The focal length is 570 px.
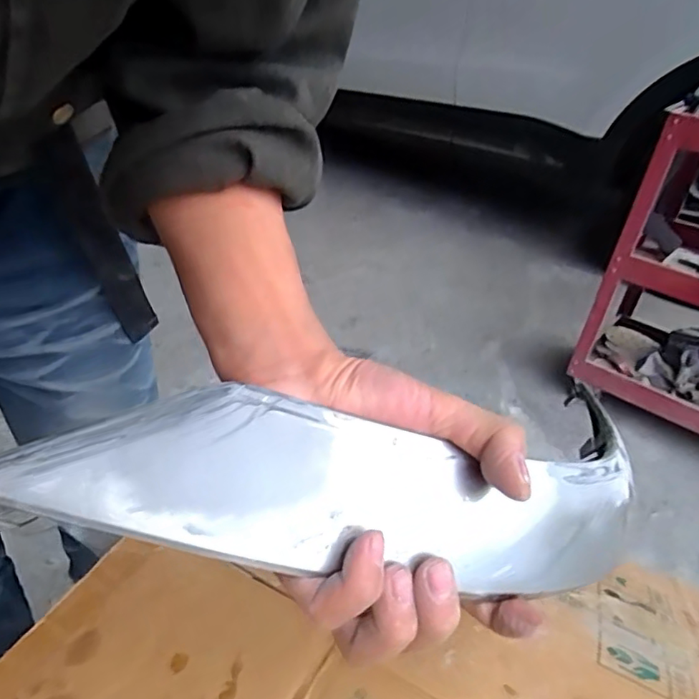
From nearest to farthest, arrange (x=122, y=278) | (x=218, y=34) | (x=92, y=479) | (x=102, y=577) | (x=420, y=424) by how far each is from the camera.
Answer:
(x=92, y=479) → (x=420, y=424) → (x=218, y=34) → (x=102, y=577) → (x=122, y=278)

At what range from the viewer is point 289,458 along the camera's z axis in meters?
0.216

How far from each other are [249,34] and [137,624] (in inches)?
13.95

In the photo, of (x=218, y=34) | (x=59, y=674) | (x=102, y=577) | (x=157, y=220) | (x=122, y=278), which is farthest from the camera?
(x=122, y=278)

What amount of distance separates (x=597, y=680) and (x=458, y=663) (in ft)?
0.310

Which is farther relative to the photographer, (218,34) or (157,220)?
(157,220)

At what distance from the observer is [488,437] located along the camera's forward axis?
23.4 cm

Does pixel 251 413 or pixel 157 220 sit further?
pixel 157 220

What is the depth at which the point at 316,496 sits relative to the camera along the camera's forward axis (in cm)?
21.5

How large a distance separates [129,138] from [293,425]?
16.4 cm

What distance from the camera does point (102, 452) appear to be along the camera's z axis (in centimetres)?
20.3

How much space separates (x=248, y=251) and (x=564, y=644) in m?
0.342

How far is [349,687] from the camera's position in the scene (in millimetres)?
334

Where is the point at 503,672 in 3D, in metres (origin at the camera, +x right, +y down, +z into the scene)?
(0.097, 0.206, 0.357)

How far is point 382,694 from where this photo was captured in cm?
33.3

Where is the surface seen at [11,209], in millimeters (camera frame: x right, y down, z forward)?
(-241, -98, 396)

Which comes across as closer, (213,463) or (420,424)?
(213,463)

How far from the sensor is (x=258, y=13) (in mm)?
262

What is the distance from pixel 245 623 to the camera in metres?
0.367

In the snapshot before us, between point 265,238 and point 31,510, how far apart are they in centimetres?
15.8

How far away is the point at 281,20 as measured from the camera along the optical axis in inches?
10.74

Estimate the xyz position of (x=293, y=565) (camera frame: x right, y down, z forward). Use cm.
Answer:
(-2.2, 8.2, 20.9)

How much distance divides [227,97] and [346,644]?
0.246m
